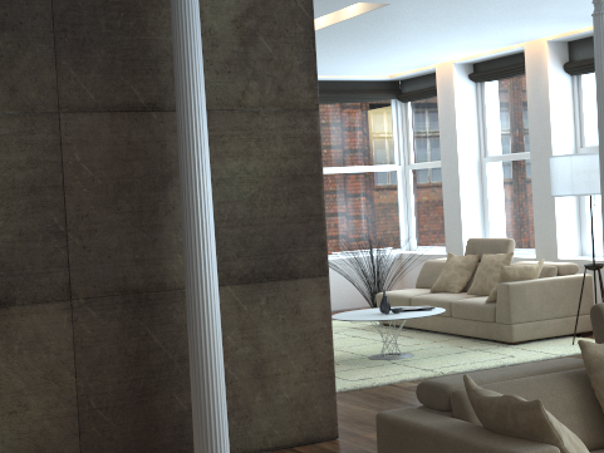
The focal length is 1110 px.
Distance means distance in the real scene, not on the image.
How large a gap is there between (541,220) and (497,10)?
10.4ft

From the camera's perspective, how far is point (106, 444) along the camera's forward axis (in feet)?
20.3

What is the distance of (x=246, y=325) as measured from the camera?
653 centimetres

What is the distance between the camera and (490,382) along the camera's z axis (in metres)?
4.48

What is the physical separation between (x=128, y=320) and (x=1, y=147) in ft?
3.74

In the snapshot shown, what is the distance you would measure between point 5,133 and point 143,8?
3.38 feet

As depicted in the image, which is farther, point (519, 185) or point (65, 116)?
point (519, 185)

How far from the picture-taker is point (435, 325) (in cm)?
1126

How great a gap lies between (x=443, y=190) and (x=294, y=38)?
23.9 feet

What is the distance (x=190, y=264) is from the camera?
6101 millimetres

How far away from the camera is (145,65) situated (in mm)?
6277

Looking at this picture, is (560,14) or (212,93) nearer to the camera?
(212,93)

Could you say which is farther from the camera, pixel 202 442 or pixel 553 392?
pixel 202 442

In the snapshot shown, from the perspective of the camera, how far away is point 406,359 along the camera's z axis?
965cm

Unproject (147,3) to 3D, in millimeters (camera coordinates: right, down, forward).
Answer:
(-850, -1241, 6284)

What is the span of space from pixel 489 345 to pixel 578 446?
6.34 m

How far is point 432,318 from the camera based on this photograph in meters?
11.3

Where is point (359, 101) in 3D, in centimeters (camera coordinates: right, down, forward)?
(77, -167, 1475)

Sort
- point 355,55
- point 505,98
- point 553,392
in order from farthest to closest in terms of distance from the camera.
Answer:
1. point 505,98
2. point 355,55
3. point 553,392

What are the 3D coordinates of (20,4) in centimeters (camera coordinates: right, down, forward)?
(-146, -117, 600)

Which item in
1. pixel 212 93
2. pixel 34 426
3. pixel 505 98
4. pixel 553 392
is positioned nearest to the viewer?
pixel 553 392

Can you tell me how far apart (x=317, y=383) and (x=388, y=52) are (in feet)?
19.7

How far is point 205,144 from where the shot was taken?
6.11 m
